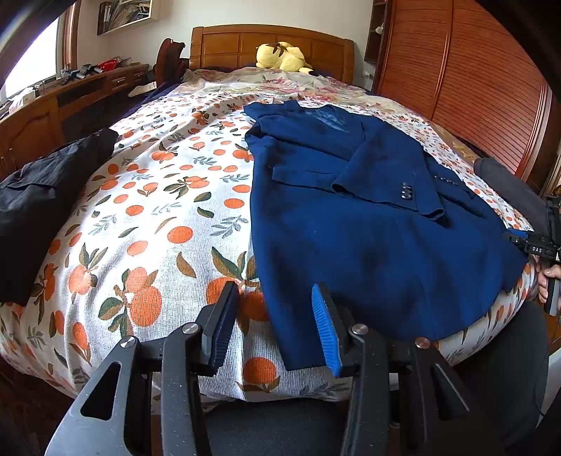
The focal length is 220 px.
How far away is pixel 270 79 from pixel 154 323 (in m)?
1.49

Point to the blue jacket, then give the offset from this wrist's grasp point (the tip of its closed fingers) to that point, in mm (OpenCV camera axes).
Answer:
(368, 225), offset (80, -46, 43)

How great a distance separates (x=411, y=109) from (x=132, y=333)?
1633 millimetres

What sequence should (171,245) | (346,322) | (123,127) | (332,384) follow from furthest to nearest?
(123,127)
(171,245)
(332,384)
(346,322)

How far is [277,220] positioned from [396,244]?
0.10 meters

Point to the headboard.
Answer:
[242,45]

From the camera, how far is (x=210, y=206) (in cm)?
19.7

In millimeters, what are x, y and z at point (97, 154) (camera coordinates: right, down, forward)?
(-282, -132, 240)

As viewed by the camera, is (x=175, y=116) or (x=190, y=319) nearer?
(x=190, y=319)

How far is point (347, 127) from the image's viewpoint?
47.7 centimetres

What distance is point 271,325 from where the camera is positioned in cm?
11.6

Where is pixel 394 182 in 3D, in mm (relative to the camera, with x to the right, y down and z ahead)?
(164, -75, 260)

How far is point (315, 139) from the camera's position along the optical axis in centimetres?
32.9

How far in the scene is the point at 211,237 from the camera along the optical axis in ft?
0.53

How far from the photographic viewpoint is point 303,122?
40.9 cm

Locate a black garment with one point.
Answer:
(39,203)

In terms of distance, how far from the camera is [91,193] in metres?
0.21

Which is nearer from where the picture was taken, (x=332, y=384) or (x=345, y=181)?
(x=332, y=384)

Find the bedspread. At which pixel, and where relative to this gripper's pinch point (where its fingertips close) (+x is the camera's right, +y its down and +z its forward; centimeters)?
(158, 210), offset (-11.3, -6.1, 5.7)

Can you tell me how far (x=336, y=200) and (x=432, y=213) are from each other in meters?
0.11

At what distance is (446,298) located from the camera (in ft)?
0.42
